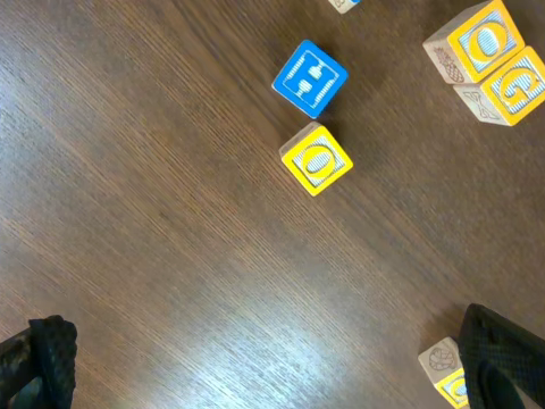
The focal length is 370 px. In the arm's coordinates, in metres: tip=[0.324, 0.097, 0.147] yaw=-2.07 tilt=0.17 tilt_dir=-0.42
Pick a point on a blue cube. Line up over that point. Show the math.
Blue cube: at (309, 77)
Spot straight below the gripper: (258, 188)
Error right in the picture ≈ 0.026 m
Error up in the picture ≈ 0.069 m
Picture right, in the arm's axes = (cos(yaw), sin(yaw)) = (cos(-2.07), sin(-2.07)) = (-0.479, -0.878)
Picture up, in the arm's axes = (-sin(yaw), cos(yaw)) = (0.878, -0.479)
Move = error right × picture right + error up × picture up = 0.026 × (-0.479, -0.878) + 0.069 × (0.878, -0.479) = (0.048, -0.056) m
Target = tip + move = (0.324, 0.097) + (0.048, -0.056) = (0.372, 0.041) m
Distance to move = √(0.048² + (-0.056)²) = 0.074 m
Already lined up (within 0.02 m)? 0.074 ≥ 0.02, so no
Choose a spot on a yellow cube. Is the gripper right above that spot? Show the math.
Yellow cube: at (316, 159)
Spot straight below the gripper: (258, 188)
Error right in the picture ≈ 0.033 m
Error up in the picture ≈ 0.026 m
Picture right, in the arm's axes = (cos(yaw), sin(yaw)) = (cos(-2.07), sin(-2.07)) = (-0.479, -0.878)
Picture up, in the arm's axes = (-sin(yaw), cos(yaw)) = (0.878, -0.479)
Move = error right × picture right + error up × picture up = 0.033 × (-0.479, -0.878) + 0.026 × (0.878, -0.479) = (0.007, -0.041) m
Target = tip + move = (0.324, 0.097) + (0.007, -0.041) = (0.331, 0.056) m
Distance to move = √(0.007² + (-0.041)²) = 0.042 m
Lined up (within 0.02 m)? 0.042 ≥ 0.02, so no
